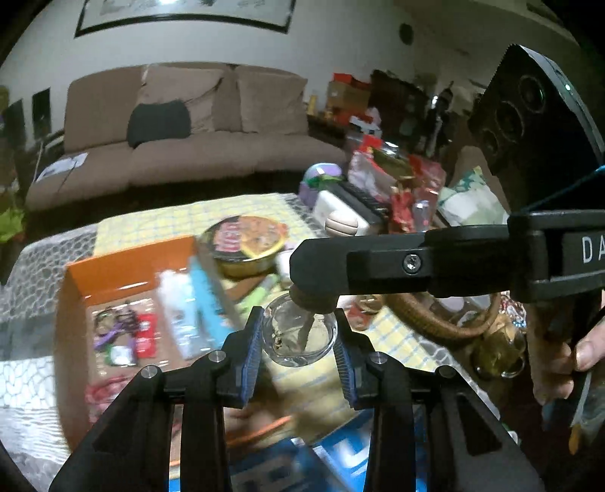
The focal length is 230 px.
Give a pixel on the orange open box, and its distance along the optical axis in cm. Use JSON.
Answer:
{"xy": [114, 273], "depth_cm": 28.6}

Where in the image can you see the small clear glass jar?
[308, 350]

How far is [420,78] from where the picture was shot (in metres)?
2.08

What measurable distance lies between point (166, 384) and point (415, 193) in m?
0.56

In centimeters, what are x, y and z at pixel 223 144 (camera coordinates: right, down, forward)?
(-39.0, -56.9, 109.9)

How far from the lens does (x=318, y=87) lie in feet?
5.76

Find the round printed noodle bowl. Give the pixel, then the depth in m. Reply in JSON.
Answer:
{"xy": [246, 246], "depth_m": 0.401}

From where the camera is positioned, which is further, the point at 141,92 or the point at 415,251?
the point at 141,92

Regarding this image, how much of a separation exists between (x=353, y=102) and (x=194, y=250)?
7.050ft

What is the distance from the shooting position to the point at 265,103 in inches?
53.64

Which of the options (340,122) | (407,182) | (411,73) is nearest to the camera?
(407,182)

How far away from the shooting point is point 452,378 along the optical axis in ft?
0.21

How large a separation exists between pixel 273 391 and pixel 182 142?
1213 millimetres

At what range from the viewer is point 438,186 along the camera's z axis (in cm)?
59.2

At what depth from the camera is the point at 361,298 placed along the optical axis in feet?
1.19

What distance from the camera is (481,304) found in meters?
0.35

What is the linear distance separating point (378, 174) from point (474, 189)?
105.7 cm

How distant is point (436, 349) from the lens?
357mm

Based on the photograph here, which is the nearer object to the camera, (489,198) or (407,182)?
(407,182)

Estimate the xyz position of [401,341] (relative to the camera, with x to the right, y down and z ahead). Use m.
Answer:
(0.187, 0.161, 0.369)
